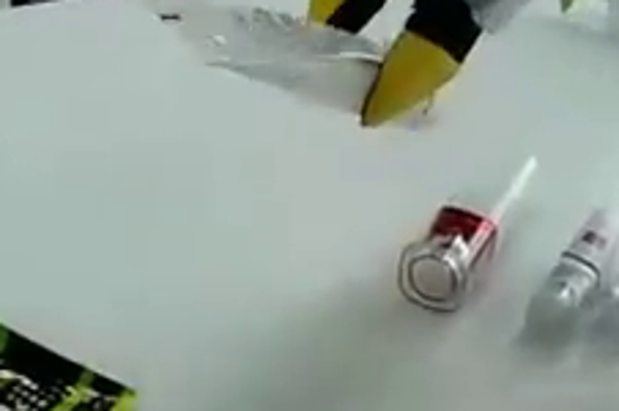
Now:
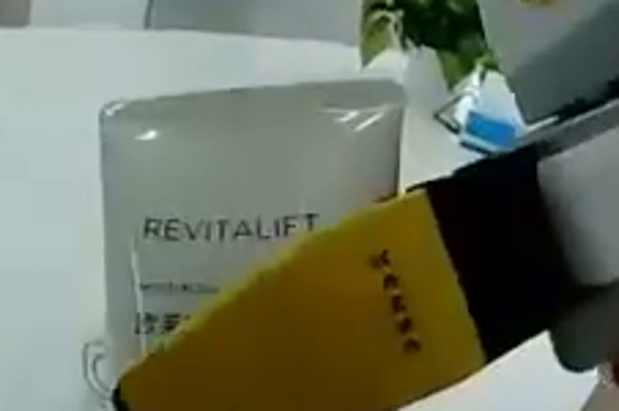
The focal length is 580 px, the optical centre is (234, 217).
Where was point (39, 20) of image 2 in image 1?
out of view
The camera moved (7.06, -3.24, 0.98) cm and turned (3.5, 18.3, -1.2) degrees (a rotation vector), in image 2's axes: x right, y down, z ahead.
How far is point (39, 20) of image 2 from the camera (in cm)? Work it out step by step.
In image 1: out of view, so can't triangulate
Depth: about 265.4 cm
